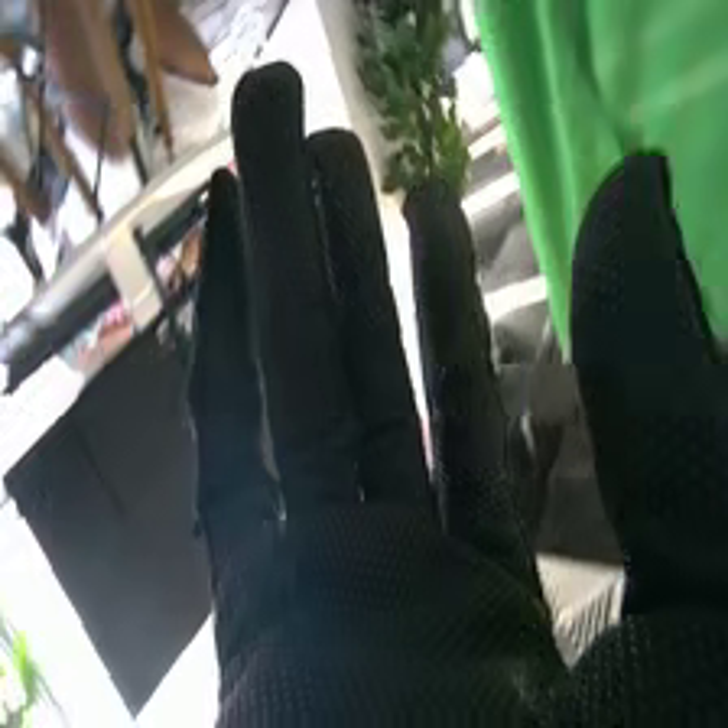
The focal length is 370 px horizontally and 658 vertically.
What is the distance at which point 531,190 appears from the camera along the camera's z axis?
142.8cm

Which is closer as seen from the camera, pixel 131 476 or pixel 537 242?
pixel 131 476

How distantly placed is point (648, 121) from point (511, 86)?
0.42 metres

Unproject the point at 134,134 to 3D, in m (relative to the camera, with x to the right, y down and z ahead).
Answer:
(-0.451, -0.247, 0.705)

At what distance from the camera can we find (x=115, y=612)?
671mm

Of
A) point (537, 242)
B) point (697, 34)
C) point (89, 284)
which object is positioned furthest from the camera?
point (537, 242)

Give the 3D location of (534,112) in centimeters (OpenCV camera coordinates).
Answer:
(60.7, -51.0, 132.7)

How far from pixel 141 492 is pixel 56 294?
24.1cm

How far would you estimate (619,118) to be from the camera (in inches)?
46.92

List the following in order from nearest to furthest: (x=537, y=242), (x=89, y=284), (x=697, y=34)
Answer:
(x=89, y=284), (x=697, y=34), (x=537, y=242)

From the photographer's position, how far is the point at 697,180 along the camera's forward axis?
3.750 ft

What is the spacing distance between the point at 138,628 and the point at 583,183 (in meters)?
1.51

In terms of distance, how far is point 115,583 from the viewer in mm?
674

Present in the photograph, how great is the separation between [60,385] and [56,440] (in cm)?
6.7

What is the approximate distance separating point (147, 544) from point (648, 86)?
1.51 meters

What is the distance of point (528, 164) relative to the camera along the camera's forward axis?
139.7 cm

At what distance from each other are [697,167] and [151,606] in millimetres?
1615

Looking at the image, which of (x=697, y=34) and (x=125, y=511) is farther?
(x=697, y=34)

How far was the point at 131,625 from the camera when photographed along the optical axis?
67.3 centimetres

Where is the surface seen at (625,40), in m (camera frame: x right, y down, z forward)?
(0.789, -0.552, 1.112)

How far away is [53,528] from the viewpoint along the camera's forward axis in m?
0.65

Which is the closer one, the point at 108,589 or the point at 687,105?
the point at 108,589

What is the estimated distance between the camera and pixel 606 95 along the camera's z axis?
118.7 cm
